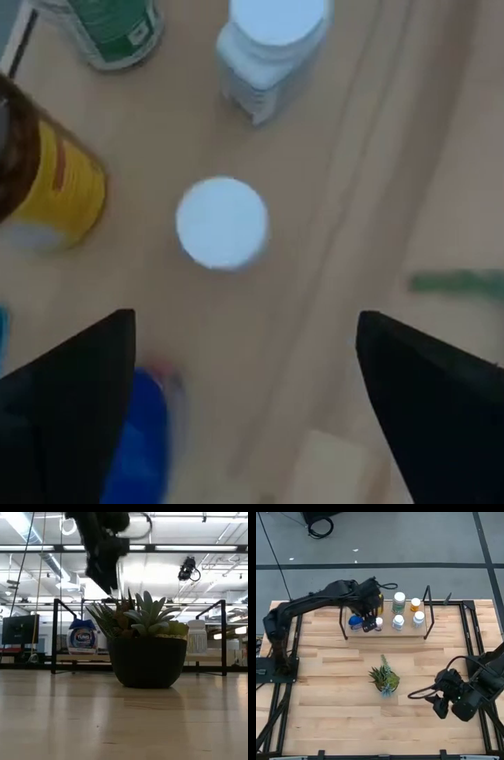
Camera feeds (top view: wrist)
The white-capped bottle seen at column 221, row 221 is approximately 0.04 m in width.
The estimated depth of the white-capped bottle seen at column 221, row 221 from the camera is 0.19 m.
